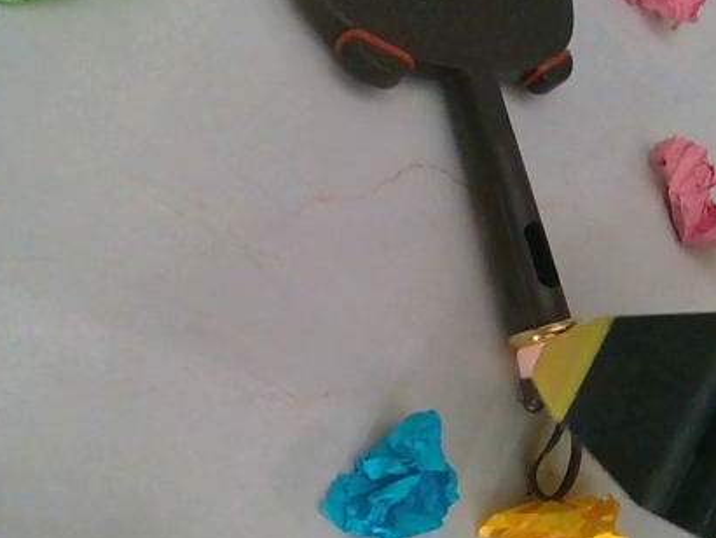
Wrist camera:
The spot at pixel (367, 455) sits 9 inches from the camera.
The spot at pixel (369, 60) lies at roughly 10 inches from the camera.
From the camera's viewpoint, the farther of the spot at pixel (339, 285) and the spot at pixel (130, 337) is the spot at pixel (339, 285).
